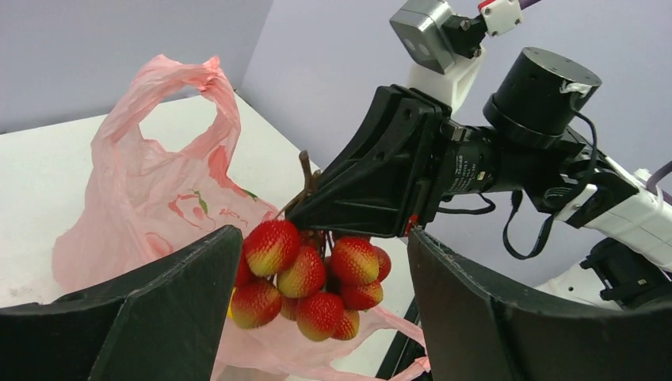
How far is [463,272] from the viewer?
9.1cm

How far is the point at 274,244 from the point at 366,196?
0.07 metres

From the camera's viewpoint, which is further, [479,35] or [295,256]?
[295,256]

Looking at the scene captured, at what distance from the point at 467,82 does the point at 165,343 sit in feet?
0.73

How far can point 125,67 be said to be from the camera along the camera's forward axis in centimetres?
64.0

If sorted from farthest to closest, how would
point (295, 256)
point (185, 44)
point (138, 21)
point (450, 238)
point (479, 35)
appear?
point (450, 238) > point (185, 44) > point (138, 21) > point (295, 256) > point (479, 35)

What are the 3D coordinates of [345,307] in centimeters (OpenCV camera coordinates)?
(0.9, 9.0, 27.4)

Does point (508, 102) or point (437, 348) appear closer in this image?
point (437, 348)

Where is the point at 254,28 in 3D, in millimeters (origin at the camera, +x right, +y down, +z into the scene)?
(-198, -415, 850)

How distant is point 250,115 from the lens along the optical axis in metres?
0.91

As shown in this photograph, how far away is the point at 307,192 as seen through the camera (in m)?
0.25

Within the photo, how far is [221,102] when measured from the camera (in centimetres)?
27.3

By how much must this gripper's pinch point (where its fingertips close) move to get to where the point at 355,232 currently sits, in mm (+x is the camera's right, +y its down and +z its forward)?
(21, 11, 106)

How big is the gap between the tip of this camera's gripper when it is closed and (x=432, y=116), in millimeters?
116

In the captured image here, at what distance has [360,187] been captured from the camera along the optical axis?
9.51 inches

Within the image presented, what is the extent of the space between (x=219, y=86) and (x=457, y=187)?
0.655ft

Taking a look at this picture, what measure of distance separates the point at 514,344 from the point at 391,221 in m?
0.20

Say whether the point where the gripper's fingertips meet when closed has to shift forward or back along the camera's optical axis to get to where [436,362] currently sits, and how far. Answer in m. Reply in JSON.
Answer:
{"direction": "back", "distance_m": 0.044}

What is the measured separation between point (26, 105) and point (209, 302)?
2.139ft

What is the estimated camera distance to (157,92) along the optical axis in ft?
0.81

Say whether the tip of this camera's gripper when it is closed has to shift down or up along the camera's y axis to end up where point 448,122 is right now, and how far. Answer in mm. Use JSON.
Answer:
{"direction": "up", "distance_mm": 64}

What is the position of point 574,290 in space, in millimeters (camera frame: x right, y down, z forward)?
(333, 131, 468)

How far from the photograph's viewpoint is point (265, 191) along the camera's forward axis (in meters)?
0.74

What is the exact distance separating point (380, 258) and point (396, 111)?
11.6 cm

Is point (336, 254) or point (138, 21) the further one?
point (138, 21)

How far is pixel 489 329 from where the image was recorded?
0.226ft

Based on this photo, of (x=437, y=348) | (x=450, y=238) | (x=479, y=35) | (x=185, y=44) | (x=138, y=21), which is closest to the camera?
(x=437, y=348)
